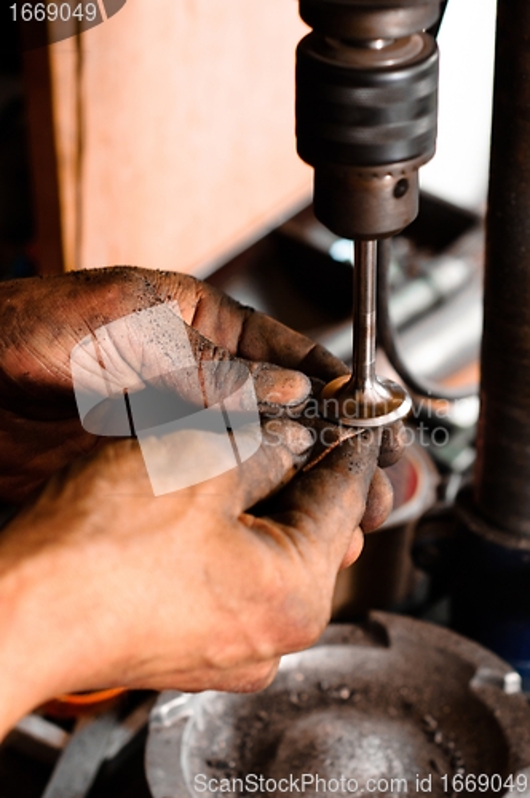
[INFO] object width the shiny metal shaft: 0.008 m
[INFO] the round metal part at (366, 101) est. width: 0.048 m
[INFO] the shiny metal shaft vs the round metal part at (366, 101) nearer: the round metal part
